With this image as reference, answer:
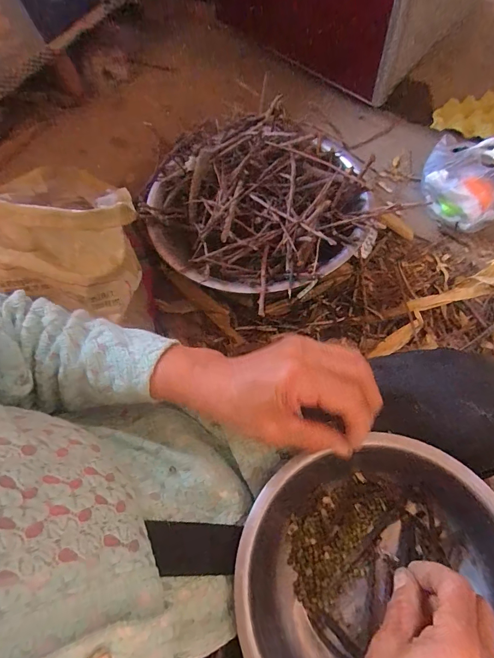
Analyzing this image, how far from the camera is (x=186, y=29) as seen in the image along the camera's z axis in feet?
2.942

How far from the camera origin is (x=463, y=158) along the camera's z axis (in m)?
0.720

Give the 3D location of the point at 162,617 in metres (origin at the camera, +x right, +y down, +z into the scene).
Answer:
(-0.044, 0.151, 0.207)

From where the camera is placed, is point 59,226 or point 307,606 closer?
point 307,606

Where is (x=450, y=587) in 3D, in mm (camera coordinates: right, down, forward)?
(122, 155, 226)

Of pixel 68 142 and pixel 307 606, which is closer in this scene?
pixel 307 606

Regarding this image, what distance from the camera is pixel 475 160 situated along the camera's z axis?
2.325 feet

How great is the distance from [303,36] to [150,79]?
376mm

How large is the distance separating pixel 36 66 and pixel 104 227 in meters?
0.564

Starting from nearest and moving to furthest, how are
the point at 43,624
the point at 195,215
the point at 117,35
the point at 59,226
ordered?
the point at 43,624, the point at 59,226, the point at 195,215, the point at 117,35

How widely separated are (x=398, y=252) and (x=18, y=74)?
2.808ft

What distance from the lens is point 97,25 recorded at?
2.665ft

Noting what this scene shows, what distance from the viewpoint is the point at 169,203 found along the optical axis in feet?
2.407

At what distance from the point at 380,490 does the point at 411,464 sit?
0.118 feet

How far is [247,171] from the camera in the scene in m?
0.684

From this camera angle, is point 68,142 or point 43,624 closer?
point 43,624

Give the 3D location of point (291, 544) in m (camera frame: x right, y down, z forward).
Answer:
(0.038, 0.182, 0.326)

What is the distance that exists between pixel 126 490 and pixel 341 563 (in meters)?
0.189

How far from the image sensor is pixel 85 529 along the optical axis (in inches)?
8.39

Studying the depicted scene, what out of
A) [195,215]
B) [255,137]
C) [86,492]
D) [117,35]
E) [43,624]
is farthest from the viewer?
[117,35]

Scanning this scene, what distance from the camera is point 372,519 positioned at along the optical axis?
12.84 inches

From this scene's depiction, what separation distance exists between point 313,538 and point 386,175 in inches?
30.65

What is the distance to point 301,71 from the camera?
34.32 inches
